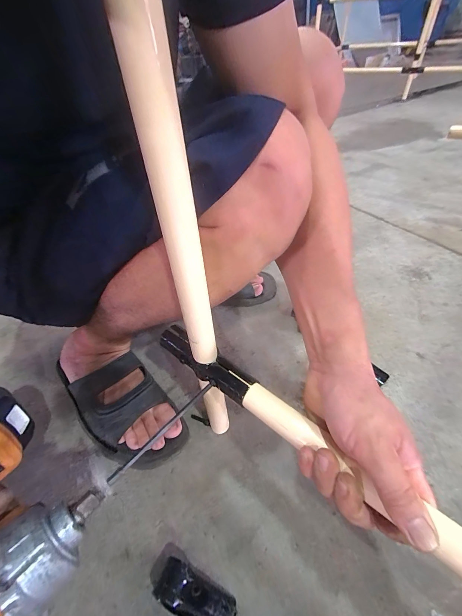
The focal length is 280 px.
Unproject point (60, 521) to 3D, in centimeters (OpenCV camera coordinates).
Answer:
(-12.4, 15.5, 20.4)

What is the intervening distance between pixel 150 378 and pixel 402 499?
346 millimetres

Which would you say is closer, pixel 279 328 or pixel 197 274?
pixel 197 274

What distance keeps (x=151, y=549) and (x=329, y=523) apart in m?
0.213

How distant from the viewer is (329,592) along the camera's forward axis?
0.298m

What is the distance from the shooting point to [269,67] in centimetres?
23.6

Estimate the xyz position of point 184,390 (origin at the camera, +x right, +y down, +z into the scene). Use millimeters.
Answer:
(-78, 137, 470)

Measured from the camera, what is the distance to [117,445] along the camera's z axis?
379mm

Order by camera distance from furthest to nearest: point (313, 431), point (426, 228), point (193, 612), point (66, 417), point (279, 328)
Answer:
point (426, 228), point (279, 328), point (66, 417), point (193, 612), point (313, 431)

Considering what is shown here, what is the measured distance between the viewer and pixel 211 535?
0.336 metres

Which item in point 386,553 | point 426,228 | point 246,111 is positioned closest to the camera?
point 246,111

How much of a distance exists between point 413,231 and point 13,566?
943 millimetres

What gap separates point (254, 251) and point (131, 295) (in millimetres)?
127

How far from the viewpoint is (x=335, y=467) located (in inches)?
8.73

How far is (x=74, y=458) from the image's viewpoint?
40.6 centimetres

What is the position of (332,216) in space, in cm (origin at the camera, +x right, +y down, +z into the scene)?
(9.4, -8.5, 26.1)

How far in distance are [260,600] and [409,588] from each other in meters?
0.157

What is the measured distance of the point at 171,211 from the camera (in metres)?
0.198

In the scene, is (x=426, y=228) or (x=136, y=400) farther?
(x=426, y=228)

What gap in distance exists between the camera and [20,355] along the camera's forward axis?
55.6 centimetres

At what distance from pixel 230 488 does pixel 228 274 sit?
0.288 metres

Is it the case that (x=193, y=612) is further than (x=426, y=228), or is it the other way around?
(x=426, y=228)

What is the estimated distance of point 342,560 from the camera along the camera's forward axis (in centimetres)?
31.4
